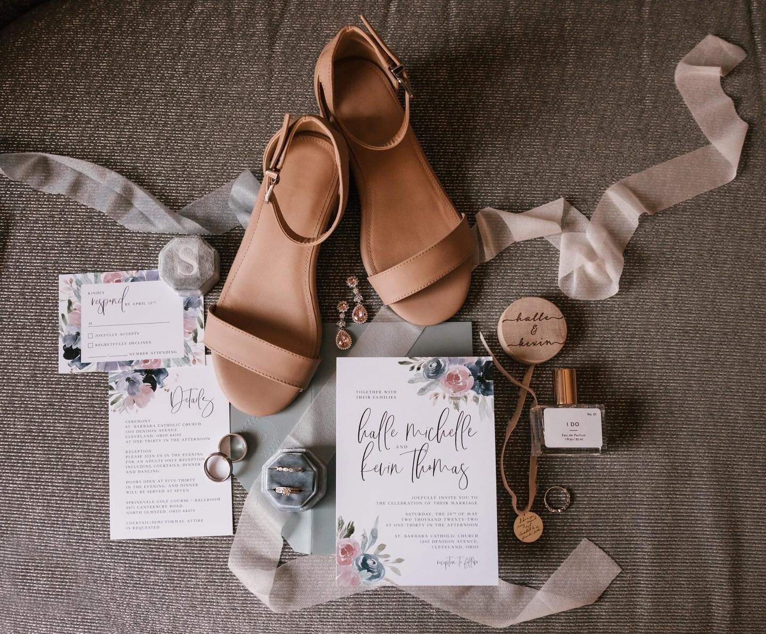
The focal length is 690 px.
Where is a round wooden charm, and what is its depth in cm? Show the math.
Pixel: (532, 330)
Edges: (497, 331), (566, 329)
Size in pixels = sqrt((566 - 497)^2 + (331 - 329)^2) = 69 px
True size ≈ 5.4 cm
Distance from the camera = focal length * true size / size in pixels = 690 * 5.4 / 69 = 54.0 cm
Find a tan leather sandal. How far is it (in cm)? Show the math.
Pixel: (394, 181)
Edges: (344, 27), (440, 319)
Size in pixels = sqrt((440 - 344)^2 + (319 - 27)^2) = 307 px
True size ≈ 24.1 cm
Distance from the camera = focal length * true size / size in pixels = 690 * 24.1 / 307 = 54.2 cm
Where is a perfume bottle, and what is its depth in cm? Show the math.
Pixel: (566, 421)
Edges: (562, 368), (569, 455)
Size in pixels = sqrt((569 - 562)^2 + (455 - 368)^2) = 87 px
True size ≈ 6.5 cm
Distance from the camera = focal length * true size / size in pixels = 690 * 6.5 / 87 = 51.6 cm
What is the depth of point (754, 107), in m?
0.570
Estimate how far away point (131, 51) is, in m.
0.564
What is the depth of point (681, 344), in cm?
55.2
